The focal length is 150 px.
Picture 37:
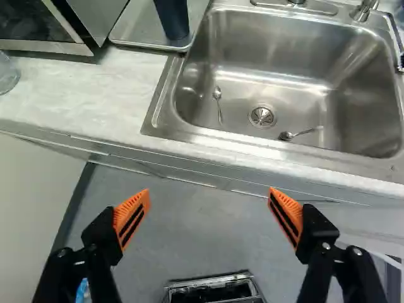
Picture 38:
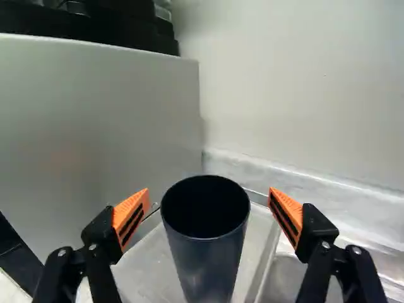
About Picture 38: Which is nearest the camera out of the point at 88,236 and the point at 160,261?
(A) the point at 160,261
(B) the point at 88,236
B
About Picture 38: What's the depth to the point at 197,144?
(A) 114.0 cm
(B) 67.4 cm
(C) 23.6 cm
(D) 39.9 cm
D
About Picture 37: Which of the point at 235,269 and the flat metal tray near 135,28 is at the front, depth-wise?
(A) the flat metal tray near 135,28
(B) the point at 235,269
A
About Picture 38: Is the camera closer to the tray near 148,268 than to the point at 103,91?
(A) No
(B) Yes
A
